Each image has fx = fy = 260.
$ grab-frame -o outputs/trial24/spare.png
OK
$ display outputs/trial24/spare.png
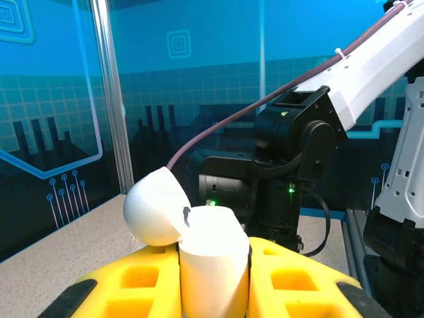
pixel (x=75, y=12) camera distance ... 740 millimetres
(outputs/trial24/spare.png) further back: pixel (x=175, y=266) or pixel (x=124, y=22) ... Pixel (x=124, y=22)
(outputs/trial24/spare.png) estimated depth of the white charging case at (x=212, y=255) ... 67 millimetres
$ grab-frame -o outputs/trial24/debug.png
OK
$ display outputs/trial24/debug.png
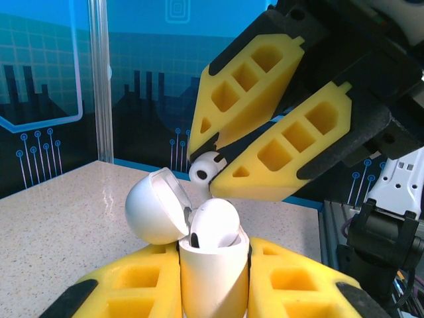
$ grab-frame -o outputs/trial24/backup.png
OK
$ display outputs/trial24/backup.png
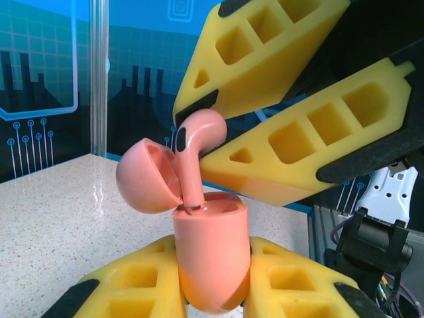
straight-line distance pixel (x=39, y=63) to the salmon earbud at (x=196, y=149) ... 760 millimetres
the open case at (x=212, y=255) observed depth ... 62 millimetres
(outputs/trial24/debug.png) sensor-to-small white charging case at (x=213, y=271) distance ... 67 millimetres
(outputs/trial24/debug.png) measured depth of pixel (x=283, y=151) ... 98 millimetres
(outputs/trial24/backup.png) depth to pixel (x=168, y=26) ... 727 millimetres
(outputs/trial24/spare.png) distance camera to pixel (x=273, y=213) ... 253 millimetres
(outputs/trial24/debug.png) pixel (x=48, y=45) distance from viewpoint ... 664 millimetres
